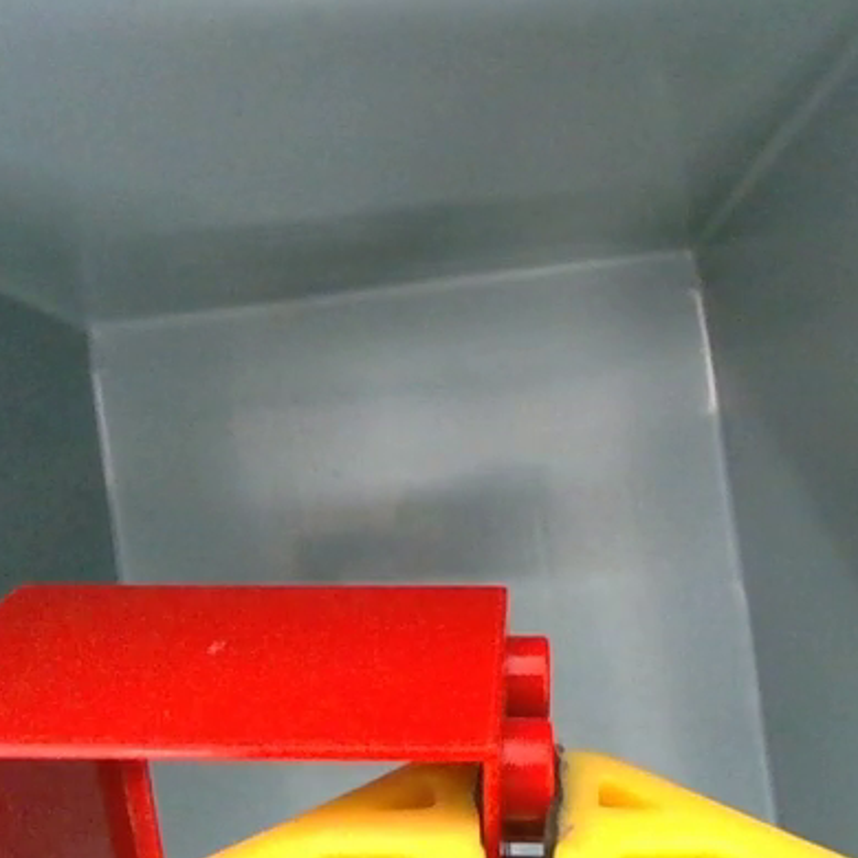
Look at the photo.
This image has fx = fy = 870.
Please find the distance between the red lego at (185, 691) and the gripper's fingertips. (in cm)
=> 3.8cm
